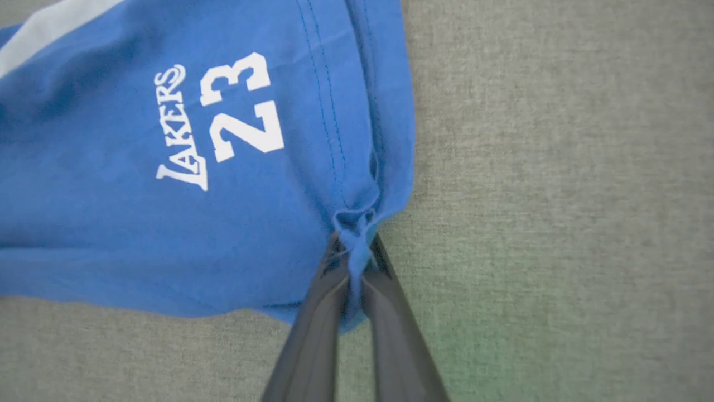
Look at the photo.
I'd like the distance from the camera to pixel x=489, y=200. Answer in mm. Answer: 99 mm
What's the spatial distance between pixel x=356, y=208 and pixel x=97, y=297? Answer in mm. Answer: 111 mm
Please compute the straight-line distance between pixel x=123, y=22 and pixel x=326, y=272. Answer in mm. Answer: 133 mm
Please tell me the depth of pixel x=97, y=297 as seen from the camera. Answer in mm. Answer: 107 mm
I need the depth offset of pixel x=123, y=22 relative to pixel x=326, y=272, please. Answer in mm. Answer: 28 mm
please estimate depth for pixel x=356, y=208
Answer in mm. Answer: 96 mm
